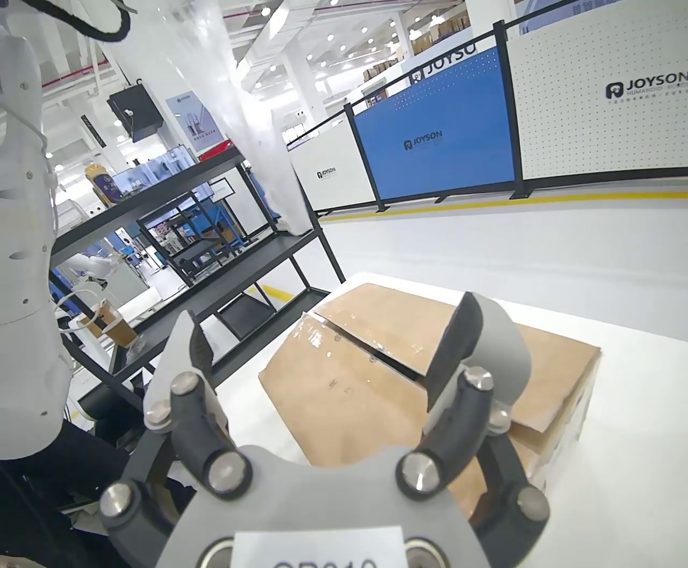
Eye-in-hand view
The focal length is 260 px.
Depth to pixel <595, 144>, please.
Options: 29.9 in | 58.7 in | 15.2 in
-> 58.7 in
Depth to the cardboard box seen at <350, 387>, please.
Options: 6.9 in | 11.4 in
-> 11.4 in
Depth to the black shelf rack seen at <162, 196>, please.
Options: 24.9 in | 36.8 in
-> 24.9 in
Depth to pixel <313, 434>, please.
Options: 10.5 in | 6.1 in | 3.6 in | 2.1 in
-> 10.5 in
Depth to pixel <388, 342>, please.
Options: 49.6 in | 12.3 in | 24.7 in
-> 12.3 in
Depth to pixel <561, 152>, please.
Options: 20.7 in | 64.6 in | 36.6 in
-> 64.6 in
